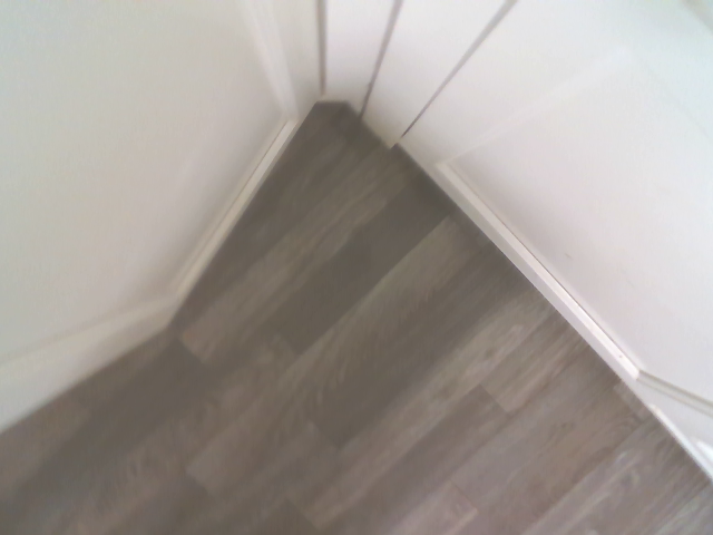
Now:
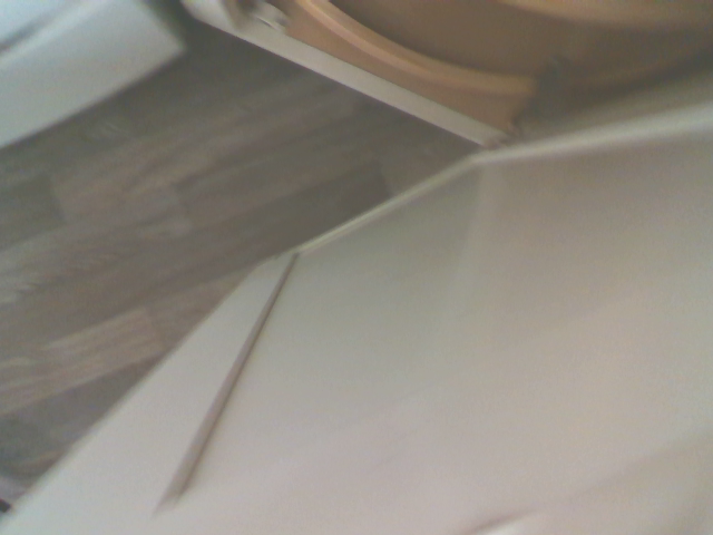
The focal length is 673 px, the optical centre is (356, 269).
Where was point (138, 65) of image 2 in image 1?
out of view
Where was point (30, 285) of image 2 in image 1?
out of view
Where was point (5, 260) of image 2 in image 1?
out of view
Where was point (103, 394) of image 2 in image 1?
[59, 479]
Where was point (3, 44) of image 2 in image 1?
out of view
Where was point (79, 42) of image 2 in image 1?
out of view
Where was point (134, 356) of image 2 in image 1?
[72, 432]
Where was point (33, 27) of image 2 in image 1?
out of view
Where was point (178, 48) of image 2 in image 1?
out of view
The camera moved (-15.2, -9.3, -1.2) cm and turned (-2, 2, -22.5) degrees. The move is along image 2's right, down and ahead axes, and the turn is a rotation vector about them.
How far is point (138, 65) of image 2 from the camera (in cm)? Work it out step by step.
Same point in image 1: out of view, so can't triangulate
Depth by eye ~ 72.9 cm
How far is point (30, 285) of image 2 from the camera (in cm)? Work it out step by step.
Same point in image 1: out of view, so can't triangulate
Depth by eye ~ 86.0 cm
